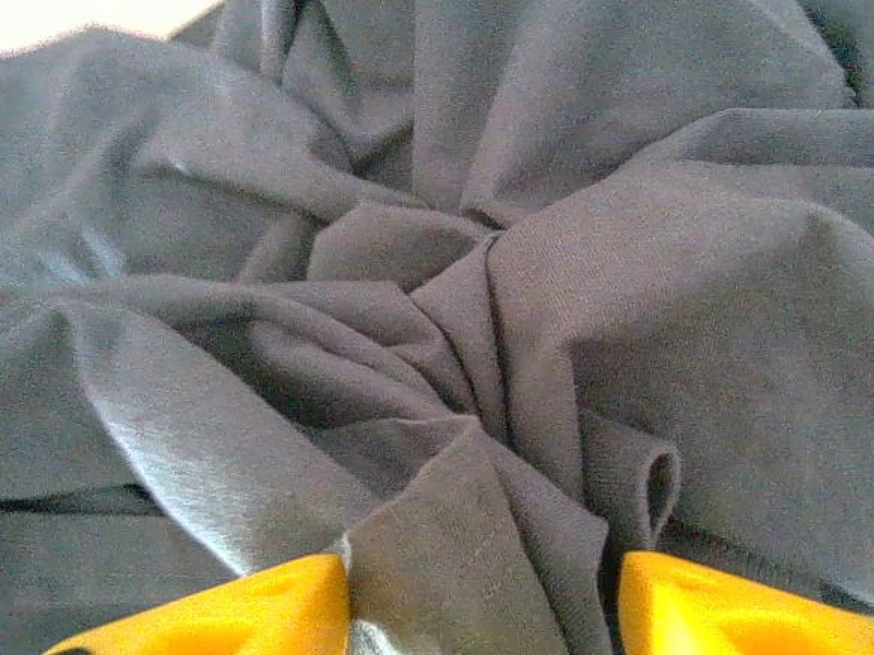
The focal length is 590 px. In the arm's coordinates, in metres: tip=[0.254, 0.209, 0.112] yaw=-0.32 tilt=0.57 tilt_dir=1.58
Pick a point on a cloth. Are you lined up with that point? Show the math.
Cloth: pixel (448, 293)
Where the gripper would land: (483, 585)
Offset right in the picture ≈ -0.014 m
Offset up in the picture ≈ 0.054 m
Picture right, in the arm's axes = (cos(yaw), sin(yaw)) = (cos(-0.32), sin(-0.32)) = (0.949, -0.315)
Picture up, in the arm's axes = (-sin(yaw), cos(yaw)) = (0.315, 0.949)
Move = offset right × picture right + offset up × picture up = -0.014 × (0.949, -0.315) + 0.054 × (0.315, 0.949) = (0.004, 0.056) m
Target = tip + move = (0.254, 0.209) + (0.004, 0.056) = (0.258, 0.265) m
Length of the move = √(0.004² + 0.056²) = 0.056 m
Lined up (within 0.02 m)? 0.056 ≥ 0.02, so no
